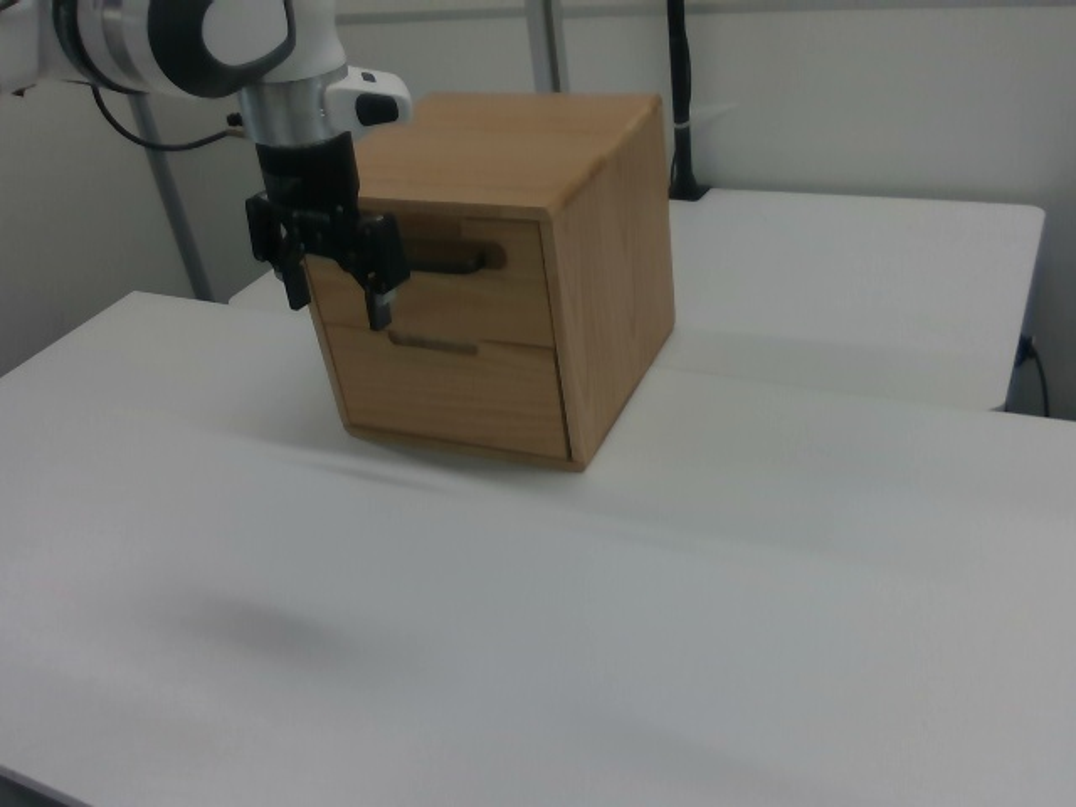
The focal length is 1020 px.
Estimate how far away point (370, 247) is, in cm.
81.5
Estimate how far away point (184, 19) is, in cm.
63.9
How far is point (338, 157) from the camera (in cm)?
79.5
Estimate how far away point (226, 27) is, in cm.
65.8
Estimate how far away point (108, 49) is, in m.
0.67
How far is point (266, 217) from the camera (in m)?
0.87
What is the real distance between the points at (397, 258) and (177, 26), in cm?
25.3
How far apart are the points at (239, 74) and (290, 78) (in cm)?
6.6
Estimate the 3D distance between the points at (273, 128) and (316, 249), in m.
0.12
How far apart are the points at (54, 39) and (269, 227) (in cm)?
23.3
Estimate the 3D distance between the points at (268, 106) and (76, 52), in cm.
13.0
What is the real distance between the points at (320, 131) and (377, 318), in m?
0.17
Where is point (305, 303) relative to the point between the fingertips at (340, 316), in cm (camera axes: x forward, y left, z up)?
2.1, 3.6, 1.4
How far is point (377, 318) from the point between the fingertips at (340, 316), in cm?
5.2
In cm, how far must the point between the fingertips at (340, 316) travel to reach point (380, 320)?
5.4
